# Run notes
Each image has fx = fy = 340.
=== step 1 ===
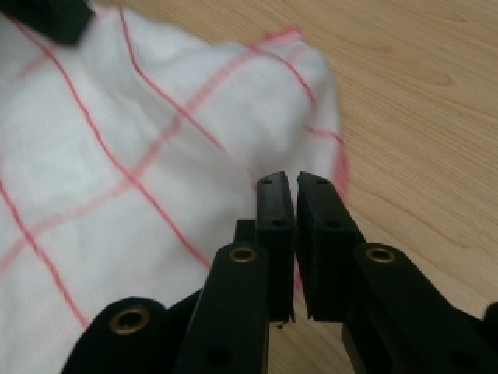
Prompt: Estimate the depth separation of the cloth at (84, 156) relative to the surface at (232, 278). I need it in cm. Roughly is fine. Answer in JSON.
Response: {"estimate_cm": 10}

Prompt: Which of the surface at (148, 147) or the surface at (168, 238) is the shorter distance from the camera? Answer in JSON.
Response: {"estimate": "surface at (168, 238)"}

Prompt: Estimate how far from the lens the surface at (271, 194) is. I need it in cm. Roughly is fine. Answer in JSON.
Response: {"estimate_cm": 9}

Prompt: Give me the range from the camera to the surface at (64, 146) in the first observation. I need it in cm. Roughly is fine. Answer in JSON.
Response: {"estimate_cm": 17}

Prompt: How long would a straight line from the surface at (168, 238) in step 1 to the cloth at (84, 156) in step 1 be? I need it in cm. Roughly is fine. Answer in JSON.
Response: {"estimate_cm": 7}

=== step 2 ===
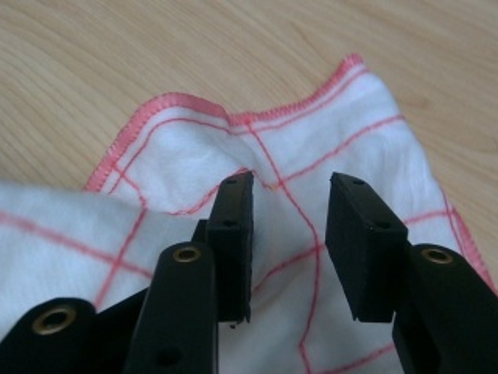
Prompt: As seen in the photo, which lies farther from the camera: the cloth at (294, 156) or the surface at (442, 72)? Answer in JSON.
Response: {"estimate": "surface at (442, 72)"}

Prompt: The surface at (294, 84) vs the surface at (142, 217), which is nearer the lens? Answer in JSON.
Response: {"estimate": "surface at (142, 217)"}

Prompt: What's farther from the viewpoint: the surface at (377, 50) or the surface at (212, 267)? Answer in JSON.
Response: {"estimate": "surface at (377, 50)"}

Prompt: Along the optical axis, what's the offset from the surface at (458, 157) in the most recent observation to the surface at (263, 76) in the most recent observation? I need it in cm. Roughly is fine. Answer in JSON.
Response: {"estimate_cm": 3}

